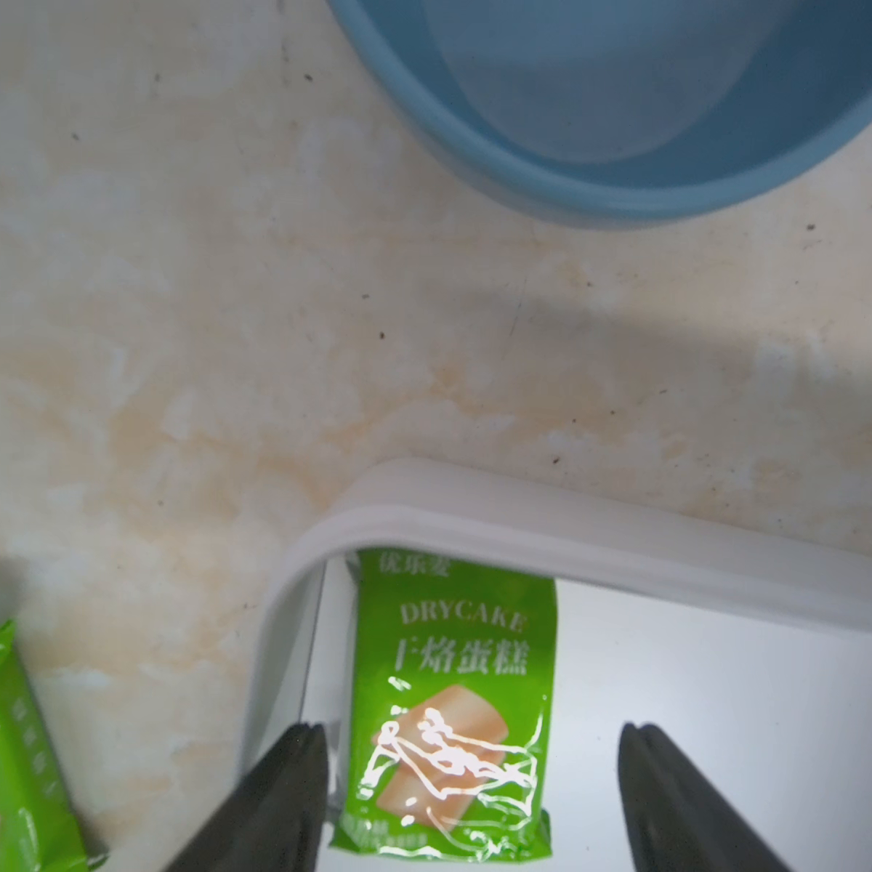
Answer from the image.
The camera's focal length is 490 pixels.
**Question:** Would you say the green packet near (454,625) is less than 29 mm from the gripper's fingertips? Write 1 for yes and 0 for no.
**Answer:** 1

